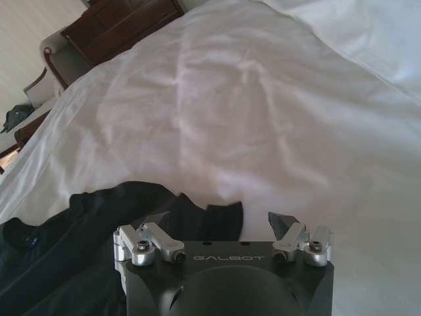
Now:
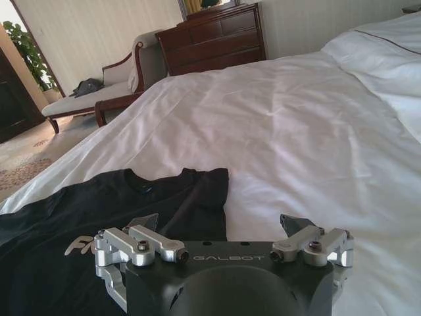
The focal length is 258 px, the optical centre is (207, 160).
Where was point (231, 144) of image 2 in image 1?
[131, 139]
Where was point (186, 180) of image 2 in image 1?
[75, 211]
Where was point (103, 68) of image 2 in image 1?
[25, 90]
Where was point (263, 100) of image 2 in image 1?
[167, 67]
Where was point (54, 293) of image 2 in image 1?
out of view
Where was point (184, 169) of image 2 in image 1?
[72, 197]
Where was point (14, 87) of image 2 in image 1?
out of view
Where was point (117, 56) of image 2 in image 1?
[34, 73]
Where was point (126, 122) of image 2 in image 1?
[32, 149]
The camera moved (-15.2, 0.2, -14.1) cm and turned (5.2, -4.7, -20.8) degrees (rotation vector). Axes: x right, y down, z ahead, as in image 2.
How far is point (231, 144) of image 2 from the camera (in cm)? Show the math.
Match in image 1: (131, 139)
Lens distortion: small
With the camera's turn undone = (131, 139) rotated by (-5.2, 4.7, 20.8) degrees = (161, 141)
Parallax in x = 161 − 231 = -70 px
Pixels from centre = 161 − 207 = -46 px
Depth = (focal length × move right − pixels from centre × move ahead) ÷ parallax = (258 × (-15.2) − (-46) × (-14.1)) ÷ (-70) = (-3921.6 − 648.6) ÷ (-70) = -4570.2 ÷ (-70) = 65.3 cm
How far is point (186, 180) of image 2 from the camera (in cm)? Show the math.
Match in image 1: (75, 211)
Lens distortion: small
With the camera's turn undone = (75, 211) rotated by (-5.2, 4.7, 20.8) degrees = (86, 187)
Parallax in x = 86 − 186 = -100 px
Pixels from centre = 86 − 207 = -121 px
Depth = (focal length × move right − pixels from centre × move ahead) ÷ parallax = (258 × (-15.2) − (-121) × (-14.1)) ÷ (-100) = (-3921.6 − 1706.1) ÷ (-100) = -5627.7 ÷ (-100) = 56.3 cm
